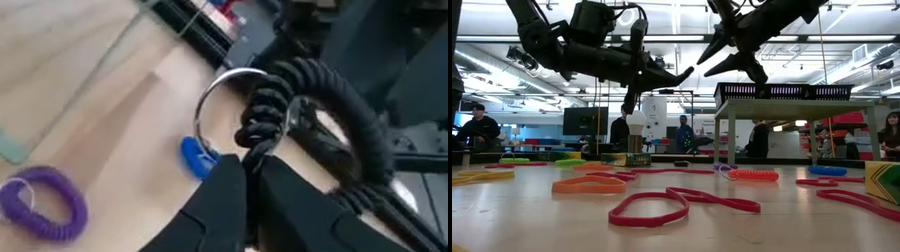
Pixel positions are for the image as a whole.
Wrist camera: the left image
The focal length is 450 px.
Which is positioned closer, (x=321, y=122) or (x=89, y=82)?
(x=89, y=82)

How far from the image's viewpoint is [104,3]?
481 millimetres

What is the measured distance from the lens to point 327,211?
7.6 cm

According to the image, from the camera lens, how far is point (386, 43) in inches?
7.18

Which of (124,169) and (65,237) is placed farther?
(124,169)

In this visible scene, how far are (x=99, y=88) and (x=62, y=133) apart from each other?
0.237 ft

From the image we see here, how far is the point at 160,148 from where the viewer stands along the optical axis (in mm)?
386

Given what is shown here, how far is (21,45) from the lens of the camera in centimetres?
34.6

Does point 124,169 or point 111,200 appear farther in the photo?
point 124,169

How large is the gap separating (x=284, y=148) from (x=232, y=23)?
0.222 m

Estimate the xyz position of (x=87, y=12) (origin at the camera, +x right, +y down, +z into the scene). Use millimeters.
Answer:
(-139, -116, 446)

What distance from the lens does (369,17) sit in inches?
6.59

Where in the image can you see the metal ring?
(220, 105)

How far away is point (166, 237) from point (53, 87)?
30.4 cm

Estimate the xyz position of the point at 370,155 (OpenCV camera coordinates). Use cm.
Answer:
(4.1, 0.8, 12.8)

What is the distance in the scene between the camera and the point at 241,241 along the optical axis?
0.221ft

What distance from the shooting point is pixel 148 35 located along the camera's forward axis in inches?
19.80

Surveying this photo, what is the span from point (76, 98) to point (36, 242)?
0.432 ft
